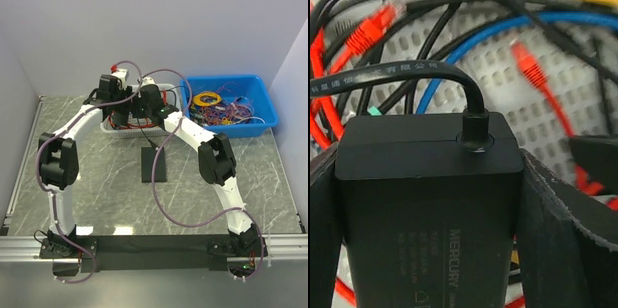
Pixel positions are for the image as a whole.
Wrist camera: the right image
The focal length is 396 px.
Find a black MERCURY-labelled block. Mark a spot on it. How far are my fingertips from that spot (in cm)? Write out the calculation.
Where the fingertips would meet: pixel (434, 155), depth: about 14.9 cm
Black MERCURY-labelled block: pixel (428, 257), depth: about 13.2 cm
Ahead = object depth - fingertip depth = 13.2 - 14.9 = -1.7 cm
Right of the fingertips: about -0.2 cm
Down from the fingertips: about 3.2 cm
Distance = sqrt(ahead^2 + right^2 + down^2) = sqrt((-1.7)^2 + (-0.2)^2 + 3.2^2) = 3.6 cm
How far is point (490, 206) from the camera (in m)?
0.12
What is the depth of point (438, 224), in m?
0.13
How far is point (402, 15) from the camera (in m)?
0.25
